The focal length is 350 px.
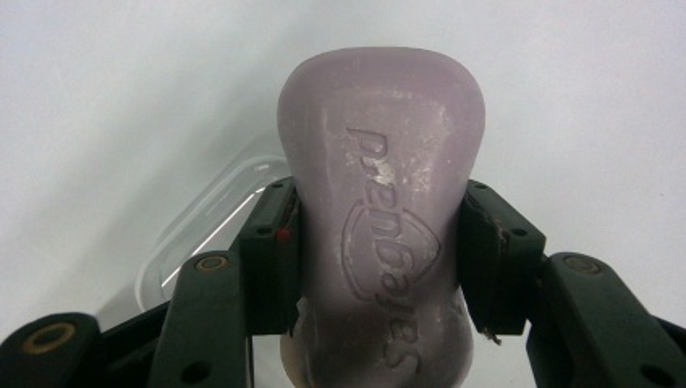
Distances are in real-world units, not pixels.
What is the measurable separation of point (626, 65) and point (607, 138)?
3.5 centimetres

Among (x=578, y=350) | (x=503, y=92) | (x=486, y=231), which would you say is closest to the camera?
(x=578, y=350)

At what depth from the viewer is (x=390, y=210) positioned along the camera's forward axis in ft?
0.218

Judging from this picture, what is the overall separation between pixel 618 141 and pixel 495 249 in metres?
0.141

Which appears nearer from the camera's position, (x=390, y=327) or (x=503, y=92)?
(x=390, y=327)

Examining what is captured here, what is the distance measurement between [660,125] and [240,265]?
0.649ft

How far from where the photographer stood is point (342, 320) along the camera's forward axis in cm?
7.0

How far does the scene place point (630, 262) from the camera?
6.46 inches

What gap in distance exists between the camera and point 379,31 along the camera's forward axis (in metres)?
0.163

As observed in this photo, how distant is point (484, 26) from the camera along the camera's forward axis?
0.162 meters

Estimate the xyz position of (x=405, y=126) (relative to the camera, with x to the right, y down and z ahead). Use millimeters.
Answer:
(11, -13, 65)

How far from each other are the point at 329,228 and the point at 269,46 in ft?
0.415

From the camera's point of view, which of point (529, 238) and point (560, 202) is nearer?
point (529, 238)

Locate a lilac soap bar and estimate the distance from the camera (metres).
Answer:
(379, 202), 0.066 metres

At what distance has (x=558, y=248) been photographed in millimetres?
164

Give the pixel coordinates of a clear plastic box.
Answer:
(203, 235)

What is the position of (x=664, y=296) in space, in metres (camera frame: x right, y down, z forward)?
(0.151, 0.048, 0.164)

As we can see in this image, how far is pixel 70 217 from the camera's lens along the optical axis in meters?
0.168

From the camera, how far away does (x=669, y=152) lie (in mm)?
162
